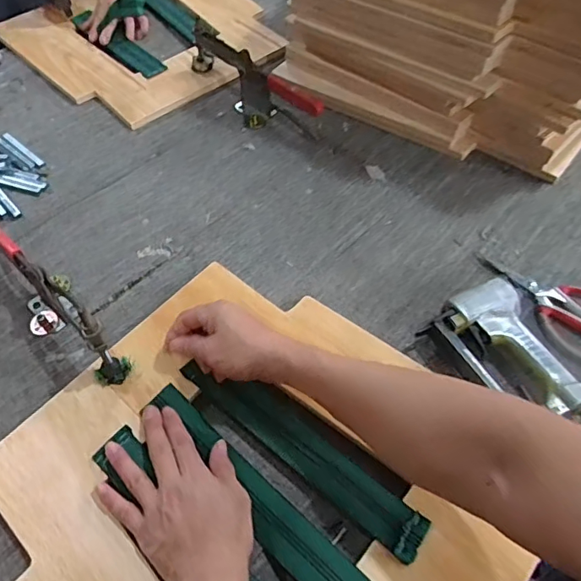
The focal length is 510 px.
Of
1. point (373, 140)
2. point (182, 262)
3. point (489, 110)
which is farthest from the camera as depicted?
point (373, 140)

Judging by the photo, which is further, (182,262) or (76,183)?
(76,183)

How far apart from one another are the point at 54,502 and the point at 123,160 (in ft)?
1.702

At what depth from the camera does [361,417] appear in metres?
0.478

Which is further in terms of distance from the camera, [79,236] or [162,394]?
[79,236]

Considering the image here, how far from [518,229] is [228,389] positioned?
45.8 cm

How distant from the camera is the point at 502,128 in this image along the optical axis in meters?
0.781

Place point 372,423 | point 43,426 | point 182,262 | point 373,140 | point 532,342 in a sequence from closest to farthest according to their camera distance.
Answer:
point 372,423, point 43,426, point 532,342, point 182,262, point 373,140

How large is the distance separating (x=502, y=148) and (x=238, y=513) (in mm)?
651

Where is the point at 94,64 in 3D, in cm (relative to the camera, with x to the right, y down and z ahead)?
(-37.9, -43.5, 93.1)

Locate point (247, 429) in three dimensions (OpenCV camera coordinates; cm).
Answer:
(-4.9, 15.1, 56.9)

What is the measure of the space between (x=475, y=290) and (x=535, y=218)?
0.185m

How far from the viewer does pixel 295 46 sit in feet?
2.903

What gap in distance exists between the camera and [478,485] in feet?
1.377

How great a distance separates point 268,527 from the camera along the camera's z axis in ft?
1.702

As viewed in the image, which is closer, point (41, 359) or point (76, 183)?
point (41, 359)

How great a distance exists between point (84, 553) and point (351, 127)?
28.26 inches

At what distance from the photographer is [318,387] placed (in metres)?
0.492

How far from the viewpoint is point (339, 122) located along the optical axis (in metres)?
0.873

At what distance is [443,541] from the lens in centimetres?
51.5

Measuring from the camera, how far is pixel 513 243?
730mm

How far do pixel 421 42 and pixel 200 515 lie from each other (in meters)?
0.674

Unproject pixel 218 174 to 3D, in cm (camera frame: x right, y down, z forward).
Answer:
(-11.8, -18.7, 80.2)
